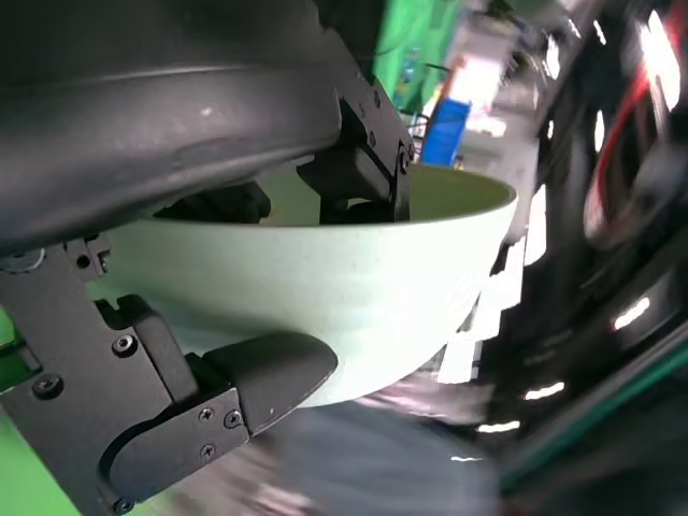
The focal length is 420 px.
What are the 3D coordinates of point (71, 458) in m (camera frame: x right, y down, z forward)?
(-0.042, 0.030, 0.062)

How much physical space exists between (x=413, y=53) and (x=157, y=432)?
3.514 feet

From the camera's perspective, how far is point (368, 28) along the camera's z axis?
2.641ft

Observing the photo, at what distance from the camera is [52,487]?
0.410 meters

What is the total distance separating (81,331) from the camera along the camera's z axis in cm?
6.0

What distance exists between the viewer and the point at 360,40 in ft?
2.709

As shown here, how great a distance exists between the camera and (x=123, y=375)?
6.5 centimetres

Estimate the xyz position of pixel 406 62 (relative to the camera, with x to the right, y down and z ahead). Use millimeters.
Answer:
(127, -451, 964)

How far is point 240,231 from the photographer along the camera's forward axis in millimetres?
84

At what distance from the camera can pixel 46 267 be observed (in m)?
0.056

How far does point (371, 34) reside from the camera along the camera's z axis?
0.812 m

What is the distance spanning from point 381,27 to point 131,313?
860 mm

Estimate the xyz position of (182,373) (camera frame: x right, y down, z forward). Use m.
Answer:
(-0.029, 0.019, 0.071)

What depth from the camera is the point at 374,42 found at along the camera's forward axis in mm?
820
